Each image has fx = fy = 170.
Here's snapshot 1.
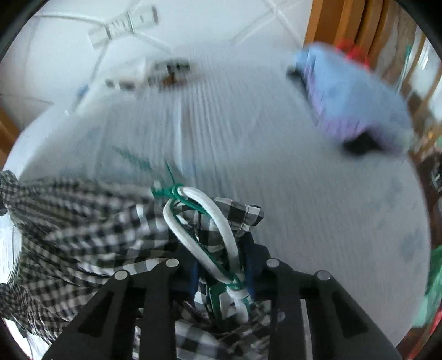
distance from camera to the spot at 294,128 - 0.247 m
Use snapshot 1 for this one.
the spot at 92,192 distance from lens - 0.196 m
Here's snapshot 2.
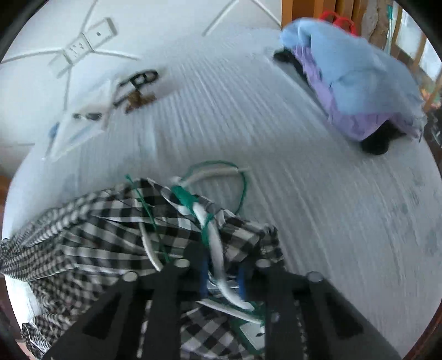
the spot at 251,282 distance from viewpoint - 0.076 m
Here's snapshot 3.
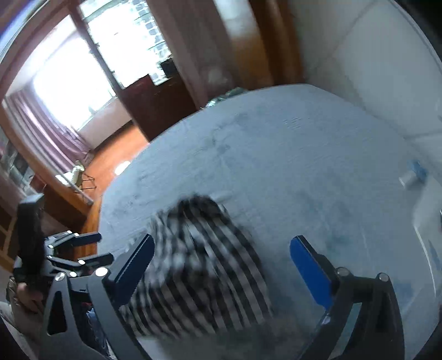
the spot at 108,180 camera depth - 2.017 m
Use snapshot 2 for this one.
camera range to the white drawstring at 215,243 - 0.102 m
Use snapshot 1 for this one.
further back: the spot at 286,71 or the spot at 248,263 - the spot at 286,71
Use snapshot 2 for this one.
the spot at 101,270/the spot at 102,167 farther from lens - the spot at 102,167
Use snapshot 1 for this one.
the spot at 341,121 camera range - 0.183 m
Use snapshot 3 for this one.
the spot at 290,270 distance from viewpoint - 0.208 m
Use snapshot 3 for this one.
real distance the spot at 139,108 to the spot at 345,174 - 1.632 m
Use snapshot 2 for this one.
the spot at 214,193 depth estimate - 0.160 m
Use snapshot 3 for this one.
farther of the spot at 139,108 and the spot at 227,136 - the spot at 139,108
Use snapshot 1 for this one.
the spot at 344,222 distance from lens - 0.177 m
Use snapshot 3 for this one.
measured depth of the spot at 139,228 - 0.348 m
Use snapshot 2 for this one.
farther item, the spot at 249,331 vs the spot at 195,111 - the spot at 195,111
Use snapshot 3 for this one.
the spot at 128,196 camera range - 0.433 m
